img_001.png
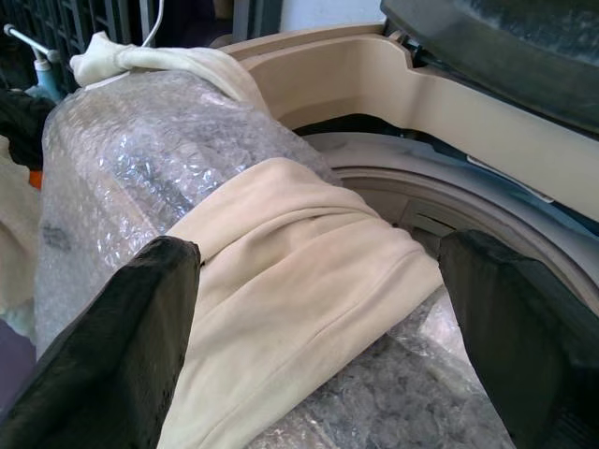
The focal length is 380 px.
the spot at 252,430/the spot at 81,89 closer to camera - The spot at 252,430.
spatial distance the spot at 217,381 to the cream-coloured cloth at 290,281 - 0.040 meters.
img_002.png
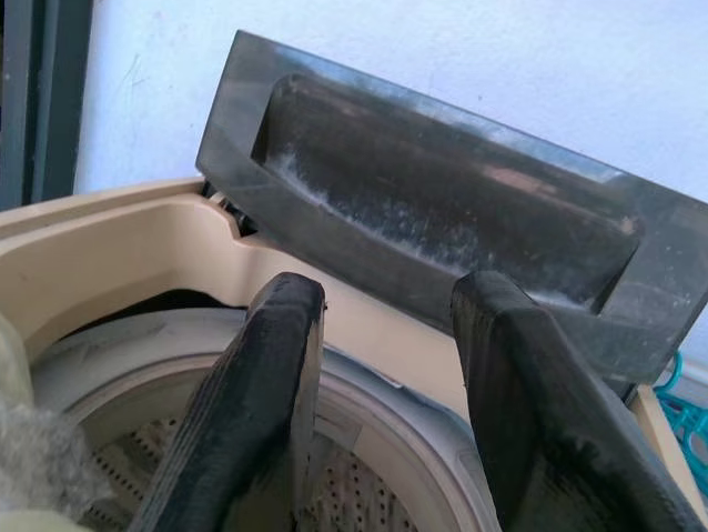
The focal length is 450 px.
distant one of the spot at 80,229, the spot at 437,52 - The spot at 437,52.
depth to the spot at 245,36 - 0.405 meters.
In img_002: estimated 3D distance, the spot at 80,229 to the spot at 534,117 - 0.476 meters.
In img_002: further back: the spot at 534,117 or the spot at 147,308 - The spot at 534,117.
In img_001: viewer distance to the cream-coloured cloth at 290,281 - 0.130 meters.
